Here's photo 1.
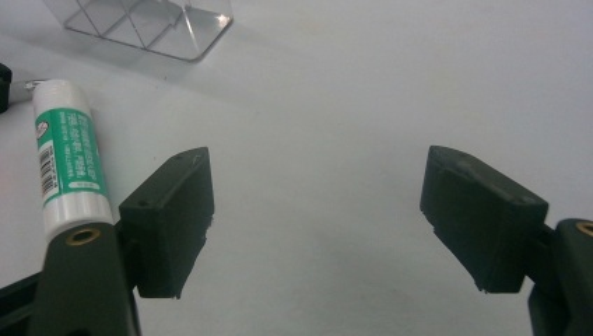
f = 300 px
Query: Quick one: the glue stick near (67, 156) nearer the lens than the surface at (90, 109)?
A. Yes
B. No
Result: A
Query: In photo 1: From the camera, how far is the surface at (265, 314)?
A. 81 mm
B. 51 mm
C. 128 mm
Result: C
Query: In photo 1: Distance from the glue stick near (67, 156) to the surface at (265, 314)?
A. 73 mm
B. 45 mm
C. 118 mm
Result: C
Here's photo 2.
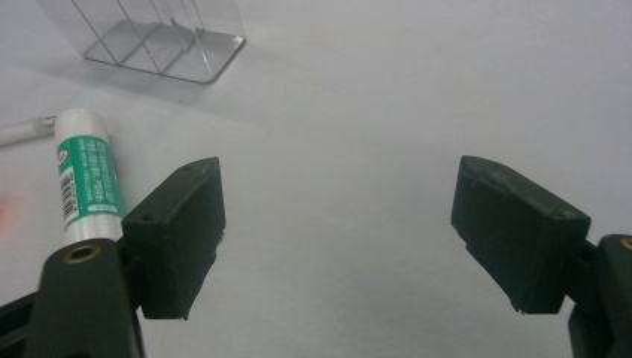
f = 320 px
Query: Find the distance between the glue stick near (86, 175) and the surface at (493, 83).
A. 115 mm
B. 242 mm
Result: B
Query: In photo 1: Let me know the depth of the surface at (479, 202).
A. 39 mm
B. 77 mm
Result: B
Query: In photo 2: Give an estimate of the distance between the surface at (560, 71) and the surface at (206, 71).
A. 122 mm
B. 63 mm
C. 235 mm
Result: C
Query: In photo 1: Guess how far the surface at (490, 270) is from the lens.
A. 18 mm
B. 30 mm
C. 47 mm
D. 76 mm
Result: D
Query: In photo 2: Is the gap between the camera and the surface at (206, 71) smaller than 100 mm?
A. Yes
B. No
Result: B
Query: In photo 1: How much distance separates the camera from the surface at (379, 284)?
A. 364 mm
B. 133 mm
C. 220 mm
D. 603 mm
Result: B
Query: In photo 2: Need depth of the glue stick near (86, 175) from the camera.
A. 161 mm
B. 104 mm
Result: A
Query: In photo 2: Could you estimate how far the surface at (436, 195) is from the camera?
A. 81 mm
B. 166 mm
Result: B
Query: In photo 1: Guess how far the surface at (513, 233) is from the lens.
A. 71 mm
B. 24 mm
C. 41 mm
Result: A
